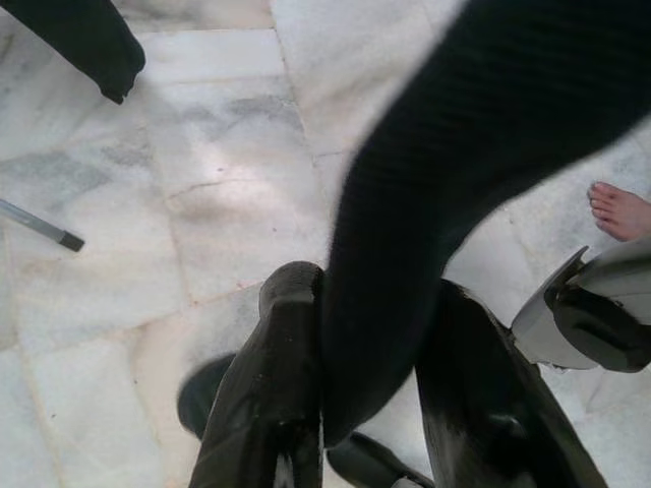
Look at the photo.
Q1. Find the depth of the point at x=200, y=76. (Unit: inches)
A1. 32.2 inches

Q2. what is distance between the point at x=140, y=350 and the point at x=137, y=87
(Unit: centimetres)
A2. 50.0 centimetres

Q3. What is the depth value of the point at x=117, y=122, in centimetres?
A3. 78.2 centimetres

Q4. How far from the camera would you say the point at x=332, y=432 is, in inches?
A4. 2.8 inches

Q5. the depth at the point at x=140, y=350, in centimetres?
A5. 67.3 centimetres

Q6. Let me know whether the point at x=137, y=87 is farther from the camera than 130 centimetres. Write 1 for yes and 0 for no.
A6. 0

